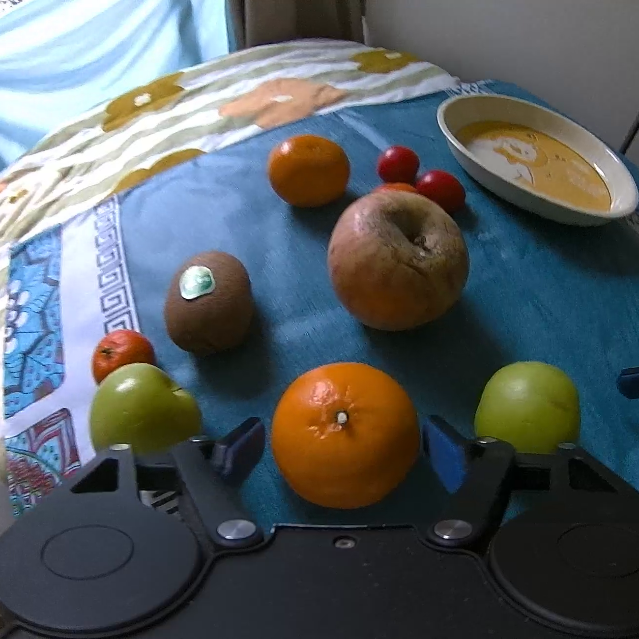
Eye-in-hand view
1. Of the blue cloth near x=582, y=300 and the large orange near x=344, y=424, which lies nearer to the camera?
large orange
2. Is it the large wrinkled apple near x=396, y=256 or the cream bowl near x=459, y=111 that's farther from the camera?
cream bowl
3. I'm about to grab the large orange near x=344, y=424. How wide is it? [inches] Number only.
2.2
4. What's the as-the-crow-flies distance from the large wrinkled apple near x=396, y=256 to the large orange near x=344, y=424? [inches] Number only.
2.9
